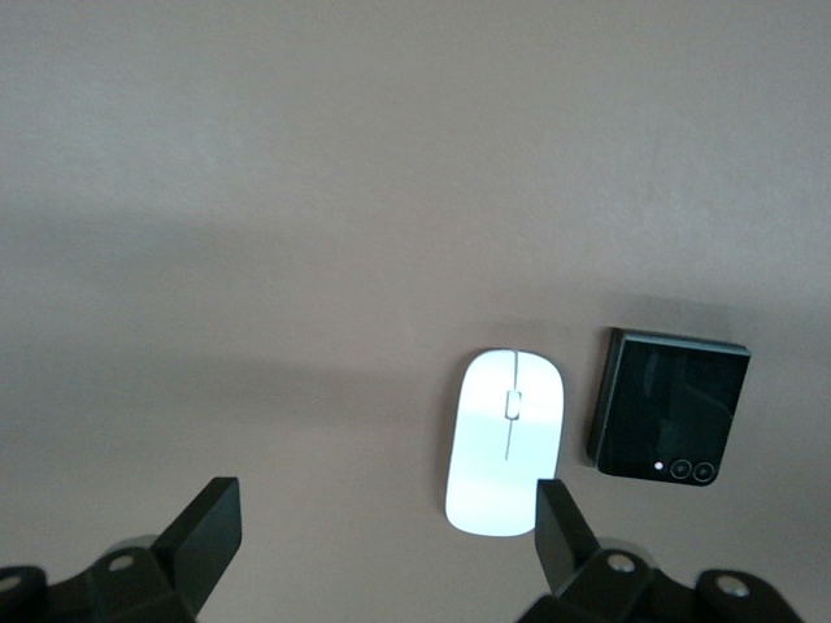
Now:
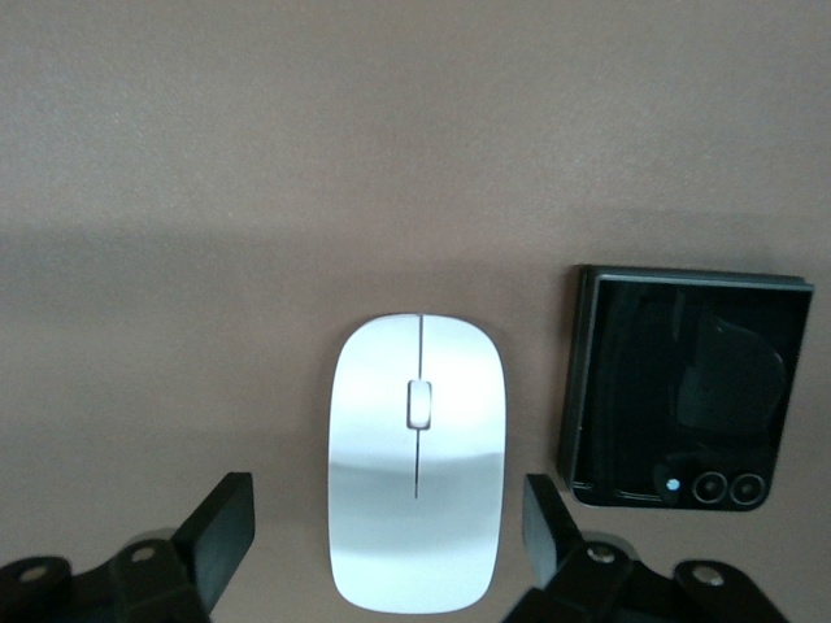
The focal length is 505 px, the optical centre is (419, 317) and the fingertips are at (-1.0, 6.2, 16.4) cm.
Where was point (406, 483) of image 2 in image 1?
[501, 450]
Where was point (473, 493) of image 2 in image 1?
[539, 461]
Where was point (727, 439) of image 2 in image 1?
[693, 440]
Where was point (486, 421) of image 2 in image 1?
[550, 418]
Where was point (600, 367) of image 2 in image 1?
[620, 392]
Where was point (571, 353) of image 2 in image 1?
[602, 381]
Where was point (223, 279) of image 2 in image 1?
[393, 318]
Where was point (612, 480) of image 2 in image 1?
[621, 460]
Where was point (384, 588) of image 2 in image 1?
[480, 518]
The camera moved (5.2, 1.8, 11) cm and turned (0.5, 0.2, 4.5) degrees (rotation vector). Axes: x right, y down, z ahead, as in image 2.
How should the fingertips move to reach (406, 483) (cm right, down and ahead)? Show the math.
In image 1: (501, 450)
Lens distortion: small
Without the rotation = (501, 450) rotated by (-0.5, -0.2, -4.5) degrees = (510, 448)
Disparity in x = 510 - 406 = 104 px
Pixels from centre = 510 - 419 = 91 px
Depth = (focal length * move right - pixels from centre * move ahead) / disparity = (505 * 5.2 - 91 * 11) / 104 = (2626 - 1001) / 104 = 1625 / 104 = 15.6 cm
Right of the camera = (x - centre x) * depth / focal length = (406 - 419) * 15.6 / 505 = -0.4 cm
Down from the camera = (y - centre y) * depth / focal length = (483 - 317) * 15.6 / 505 = 5.1 cm
From the fingertips = (right, down, depth) - fingertips = (-0.4, 5.1, 15.6) - (-1.0, 6.2, 16.4) = (0.6, -1.1, -0.8) cm
Between the fingers? maybe
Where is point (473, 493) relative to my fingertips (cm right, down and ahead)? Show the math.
In image 1: (539, 461)
Lens distortion: small
Without the rotation = (539, 461) rotated by (-0.5, -0.2, -4.5) degrees = (549, 456)
Disparity in x = 549 - 473 = 76 px
Pixels from centre = 549 - 419 = 130 px
Depth = (focal length * move right - pixels from centre * move ahead) / disparity = (505 * 5.2 - 130 * 11) / 76 = (2626 - 1430) / 76 = 1196 / 76 = 15.7 cm
Right of the camera = (x - centre x) * depth / focal length = (473 - 419) * 15.7 / 505 = 1.7 cm
Down from the camera = (y - centre y) * depth / focal length = (493 - 317) * 15.7 / 505 = 5.5 cm
From the fingertips = (right, down, depth) - fingertips = (1.7, 5.5, 15.7) - (-1.0, 6.2, 16.4) = (2.7, -0.7, -0.7) cm
Between the fingers? maybe
